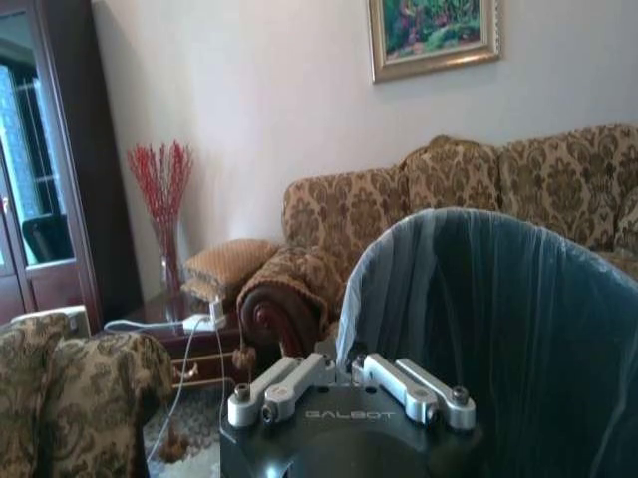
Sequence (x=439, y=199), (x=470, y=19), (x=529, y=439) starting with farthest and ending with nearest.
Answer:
(x=470, y=19) → (x=439, y=199) → (x=529, y=439)

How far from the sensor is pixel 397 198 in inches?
74.02

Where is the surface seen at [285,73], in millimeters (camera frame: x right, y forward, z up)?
(-254, 2127, 826)

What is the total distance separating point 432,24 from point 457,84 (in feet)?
1.063

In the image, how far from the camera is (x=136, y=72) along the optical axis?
217.9cm

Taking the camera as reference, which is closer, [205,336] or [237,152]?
[205,336]

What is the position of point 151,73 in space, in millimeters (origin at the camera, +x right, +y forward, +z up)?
(-1171, 2174, 847)

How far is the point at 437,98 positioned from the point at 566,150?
2.490ft

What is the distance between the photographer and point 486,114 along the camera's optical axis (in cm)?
208.5

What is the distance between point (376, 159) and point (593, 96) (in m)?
1.385

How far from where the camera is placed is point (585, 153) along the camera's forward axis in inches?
69.91

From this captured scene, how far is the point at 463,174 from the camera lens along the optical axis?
6.094 feet

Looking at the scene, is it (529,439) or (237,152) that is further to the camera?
(237,152)

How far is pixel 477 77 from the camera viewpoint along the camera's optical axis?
206.8 centimetres

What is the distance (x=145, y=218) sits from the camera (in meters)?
2.276

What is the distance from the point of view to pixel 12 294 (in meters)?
1.932

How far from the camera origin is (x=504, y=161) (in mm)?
1855

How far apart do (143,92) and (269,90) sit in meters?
0.873

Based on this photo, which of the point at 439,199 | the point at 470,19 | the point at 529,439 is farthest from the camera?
the point at 470,19

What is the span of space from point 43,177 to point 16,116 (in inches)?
11.31

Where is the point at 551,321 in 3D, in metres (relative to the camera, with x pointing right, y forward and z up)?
(0.168, 0.237, -0.045)

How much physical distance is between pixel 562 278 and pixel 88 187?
2.358m

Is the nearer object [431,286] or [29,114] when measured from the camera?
[431,286]
